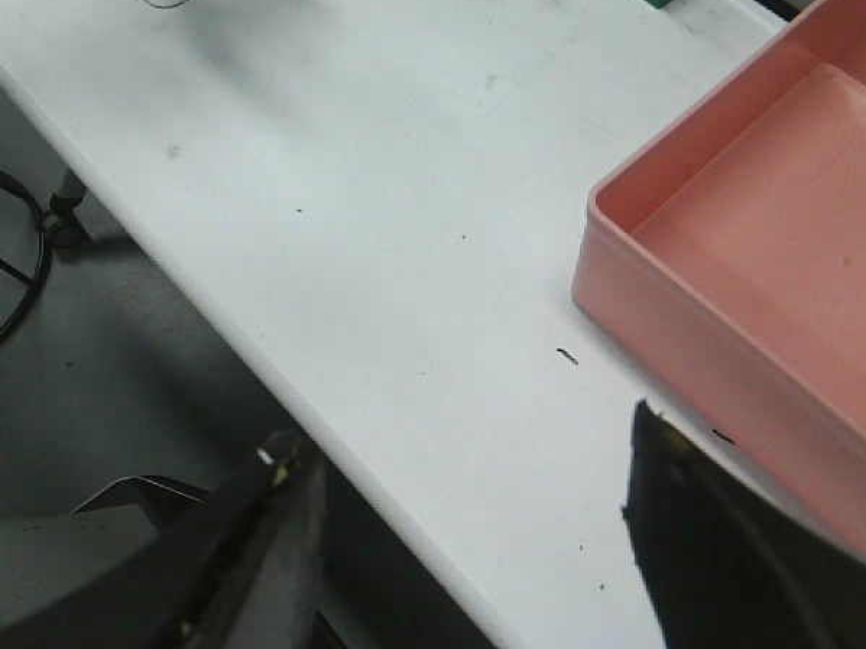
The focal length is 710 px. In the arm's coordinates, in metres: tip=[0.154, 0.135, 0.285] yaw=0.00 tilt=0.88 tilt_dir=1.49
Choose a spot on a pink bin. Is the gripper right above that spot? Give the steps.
Pink bin: pixel (753, 259)
Spot straight below the gripper: (430, 626)
Offset right in the picture ≈ 0.208 m
Offset up in the picture ≈ 0.211 m
Picture right, in the arm's axes = (cos(yaw), sin(yaw)) = (cos(0.00), sin(0.00)) = (1.000, 0.000)
Picture up, in the arm's axes = (-sin(yaw), cos(yaw)) = (0.000, 1.000)
Move = offset right × picture right + offset up × picture up = 0.208 × (1.000, 0.000) + 0.211 × (0.000, 1.000) = (0.208, 0.211) m
New position = tip + move = (0.154, 0.135) + (0.208, 0.211) = (0.362, 0.346) m
Length of the move = √(0.208² + 0.211²) = 0.296 m
Lined up (within 0.02 m)? 0.296 ≥ 0.02, so no
